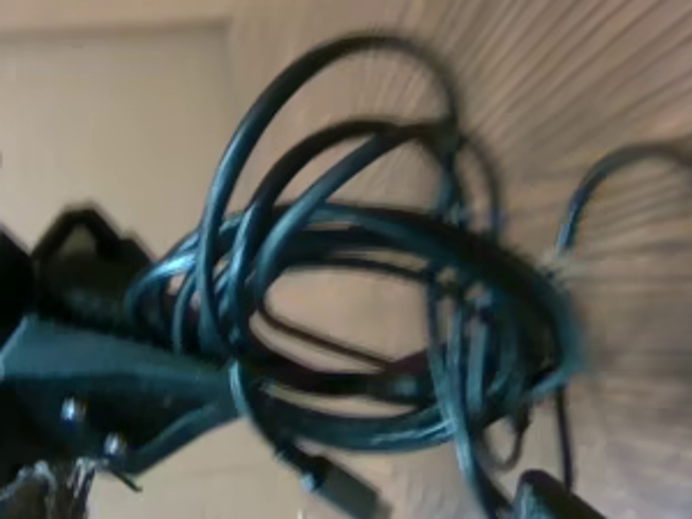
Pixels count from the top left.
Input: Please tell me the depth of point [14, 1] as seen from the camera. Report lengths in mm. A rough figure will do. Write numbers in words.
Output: eight hundred forty-two millimetres
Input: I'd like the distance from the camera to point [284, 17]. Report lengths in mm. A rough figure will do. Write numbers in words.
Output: six hundred sixty millimetres
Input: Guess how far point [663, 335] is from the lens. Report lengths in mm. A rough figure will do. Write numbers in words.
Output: two hundred forty-four millimetres
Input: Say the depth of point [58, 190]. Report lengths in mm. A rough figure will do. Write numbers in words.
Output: nine hundred sixty-one millimetres
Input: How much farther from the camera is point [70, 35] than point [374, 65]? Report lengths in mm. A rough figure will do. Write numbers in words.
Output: five hundred two millimetres
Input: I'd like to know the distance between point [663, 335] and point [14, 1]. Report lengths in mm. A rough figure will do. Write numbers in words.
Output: eight hundred thirty-seven millimetres
